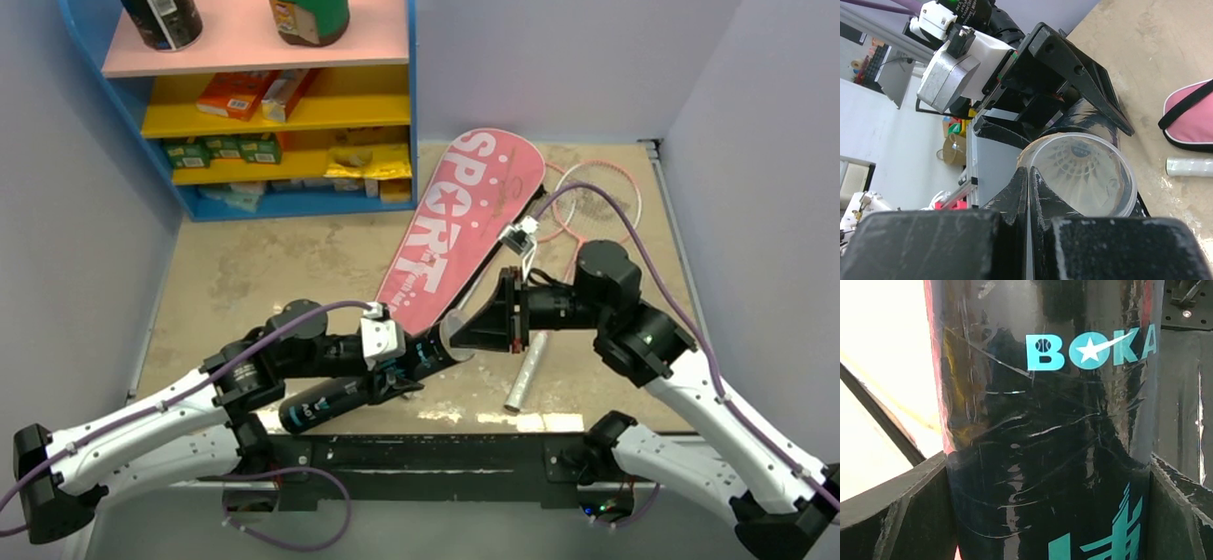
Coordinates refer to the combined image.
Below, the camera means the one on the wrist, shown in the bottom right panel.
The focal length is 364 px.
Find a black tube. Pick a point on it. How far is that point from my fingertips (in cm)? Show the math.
Where the fingertips would meet: pixel (1051, 453), depth ≈ 14.8 cm
Black tube: pixel (1047, 352), depth ≈ 7.7 cm
Ahead = object depth - fingertip depth = 7.7 - 14.8 = -7.1 cm
Right of the fingertips ≈ 0.3 cm
Down from the fingertips ≈ -3.3 cm
Distance = √(ahead² + right² + down²) = √((-7.1)² + 0.3² + (-3.3)²) = 7.8 cm
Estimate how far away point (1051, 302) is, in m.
0.074
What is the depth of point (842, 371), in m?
0.387
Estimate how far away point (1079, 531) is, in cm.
9.0
